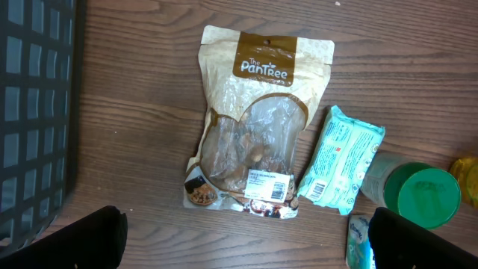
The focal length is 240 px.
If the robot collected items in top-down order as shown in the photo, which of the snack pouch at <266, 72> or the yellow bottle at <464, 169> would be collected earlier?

the snack pouch

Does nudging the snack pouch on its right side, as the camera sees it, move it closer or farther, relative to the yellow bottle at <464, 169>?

farther

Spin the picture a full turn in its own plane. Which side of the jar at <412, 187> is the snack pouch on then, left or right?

left

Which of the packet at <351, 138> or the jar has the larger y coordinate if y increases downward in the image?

the jar

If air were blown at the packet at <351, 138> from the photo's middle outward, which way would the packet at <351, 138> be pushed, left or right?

right

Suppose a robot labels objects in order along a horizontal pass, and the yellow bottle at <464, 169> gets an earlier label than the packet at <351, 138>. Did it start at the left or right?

right

